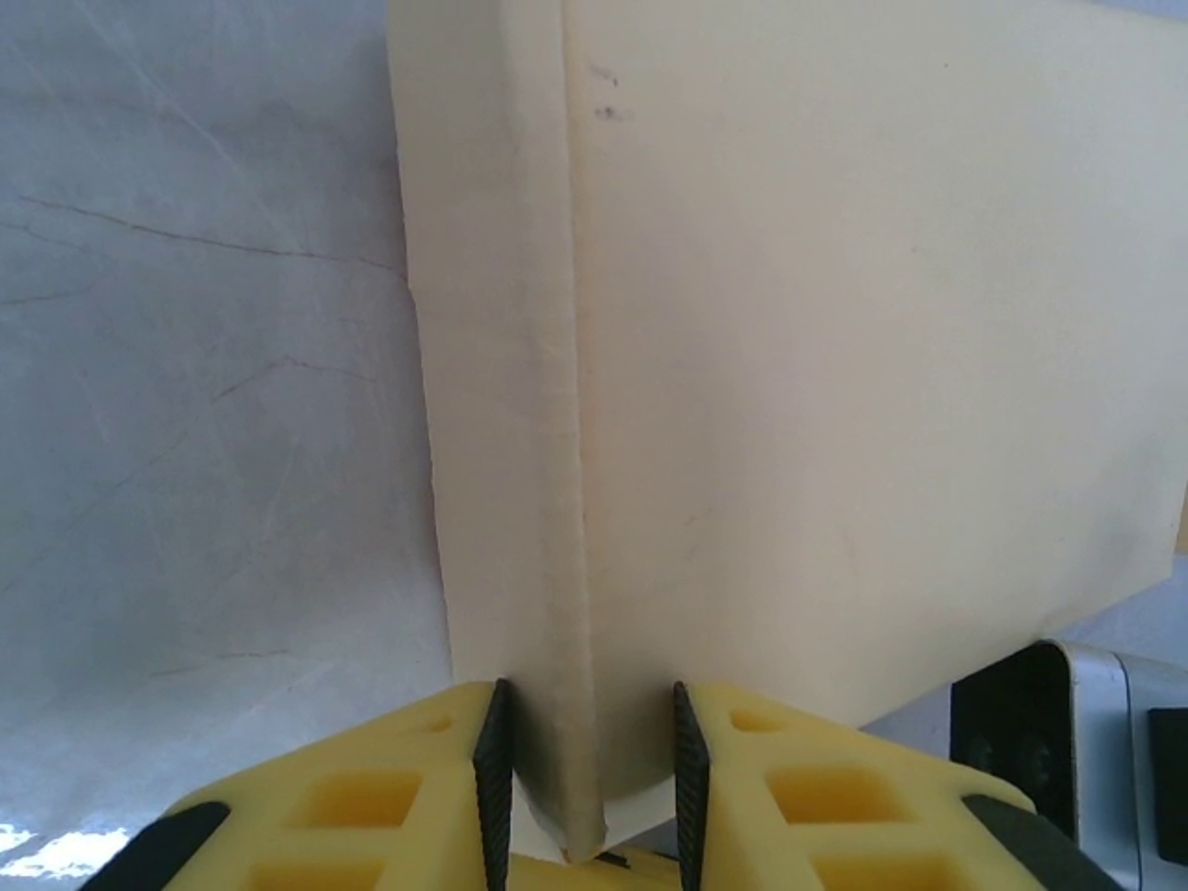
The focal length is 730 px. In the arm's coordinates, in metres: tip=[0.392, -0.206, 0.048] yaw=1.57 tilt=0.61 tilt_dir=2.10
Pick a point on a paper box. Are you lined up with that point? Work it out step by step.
Paper box: at (834, 372)
Spot straight below the gripper: (589, 723)
Offset right in the picture ≈ 0.032 m
Offset up in the picture ≈ 0.044 m
Picture right, in the arm's axes = (cos(yaw), sin(yaw)) = (cos(1.57), sin(1.57)) = (0.001, 1.000)
Picture up, in the arm's axes = (-sin(yaw), cos(yaw)) = (-1.000, 0.001)
Move = offset right * picture right + offset up * picture up = 0.032 * (0.001, 1.000) + 0.044 * (-1.000, 0.001) = (-0.044, 0.032) m
Target = tip + move = (0.392, -0.206) + (-0.044, 0.032) = (0.348, -0.174) m
Length of the move = sqrt((-0.044)^2 + 0.032^2) = 0.054 m
Lined up (within 0.02 m)? 0.054 >= 0.02, so no
